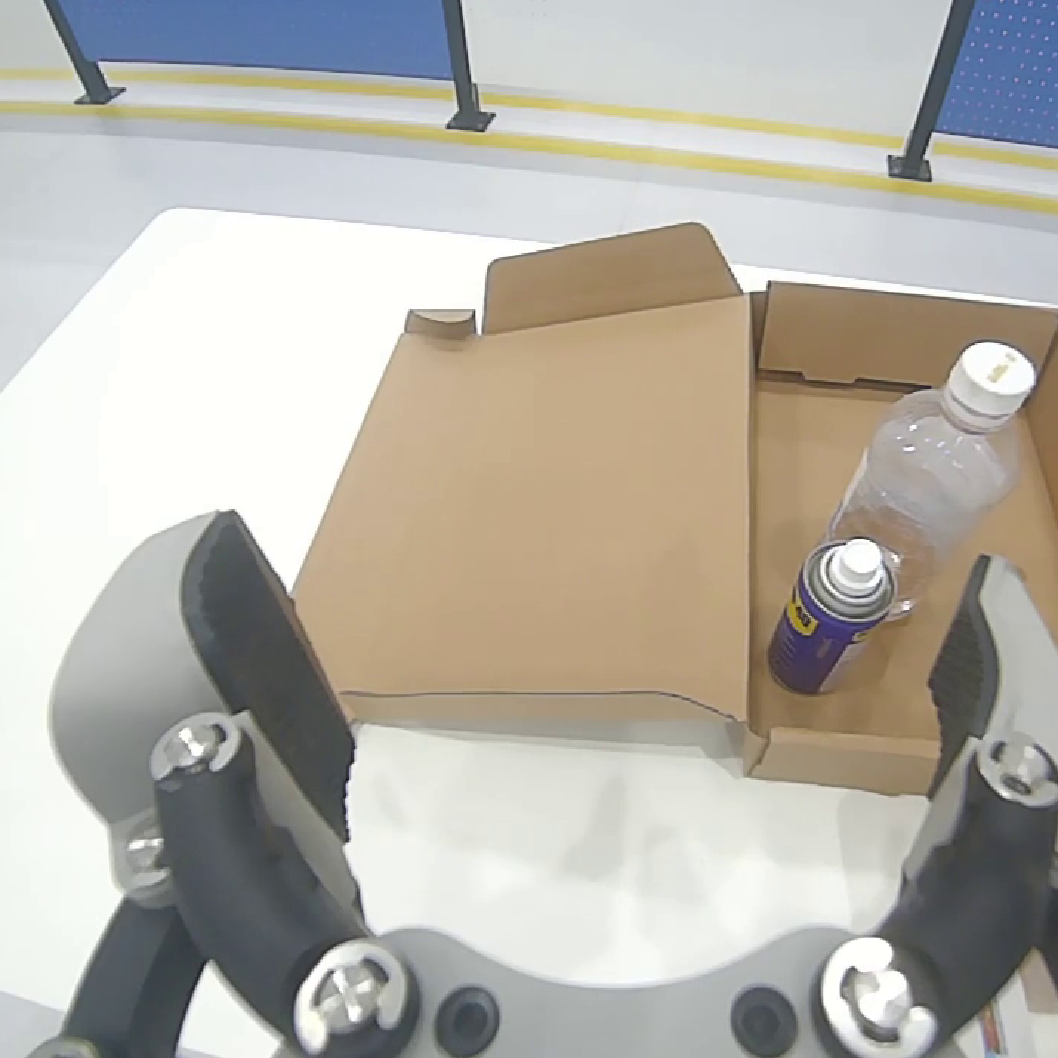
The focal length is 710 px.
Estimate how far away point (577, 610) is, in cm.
37.8
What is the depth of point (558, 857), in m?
0.349
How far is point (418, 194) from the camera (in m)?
2.161
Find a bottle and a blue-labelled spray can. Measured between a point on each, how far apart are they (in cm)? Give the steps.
Bottle: pixel (941, 460), depth ≈ 31.4 cm
Blue-labelled spray can: pixel (842, 591), depth ≈ 31.8 cm
Offset across the image ≈ 7.3 cm
Depth offset = 31.8 - 31.4 = 0.4 cm
Distance = √(offset across the image² + depth offset²) = √(7.3² + 0.4²) = 7.3 cm
